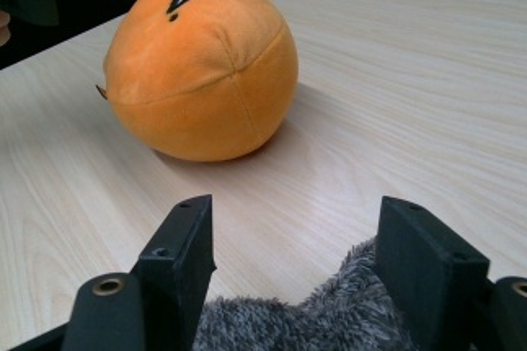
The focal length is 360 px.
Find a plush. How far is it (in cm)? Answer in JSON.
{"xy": [199, 66], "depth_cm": 18.9}
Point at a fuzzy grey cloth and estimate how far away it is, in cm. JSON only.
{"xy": [328, 343], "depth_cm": 12.4}
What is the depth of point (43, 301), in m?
0.20
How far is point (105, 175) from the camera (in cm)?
27.4
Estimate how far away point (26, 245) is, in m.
0.24
